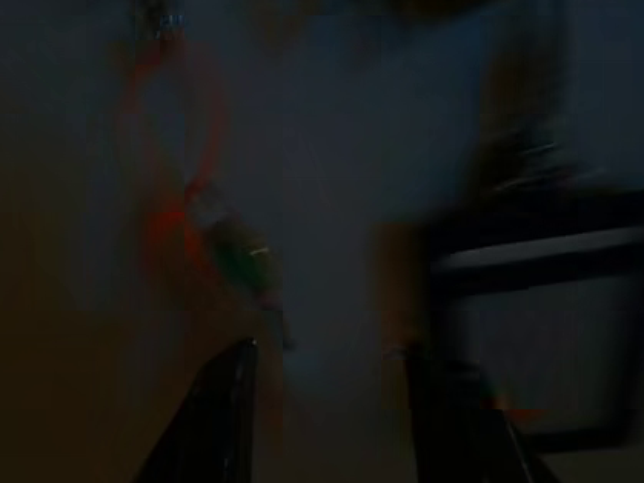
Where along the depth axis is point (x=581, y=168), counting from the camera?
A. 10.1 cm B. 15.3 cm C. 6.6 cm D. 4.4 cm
B. 15.3 cm

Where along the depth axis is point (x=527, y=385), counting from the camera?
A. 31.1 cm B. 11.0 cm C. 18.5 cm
C. 18.5 cm

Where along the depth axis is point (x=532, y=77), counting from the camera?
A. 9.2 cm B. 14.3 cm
B. 14.3 cm

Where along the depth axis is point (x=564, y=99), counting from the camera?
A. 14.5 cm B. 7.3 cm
A. 14.5 cm

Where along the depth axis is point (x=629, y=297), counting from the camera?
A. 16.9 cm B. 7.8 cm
A. 16.9 cm

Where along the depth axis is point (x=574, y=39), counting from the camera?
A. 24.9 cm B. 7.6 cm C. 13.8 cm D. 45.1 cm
C. 13.8 cm

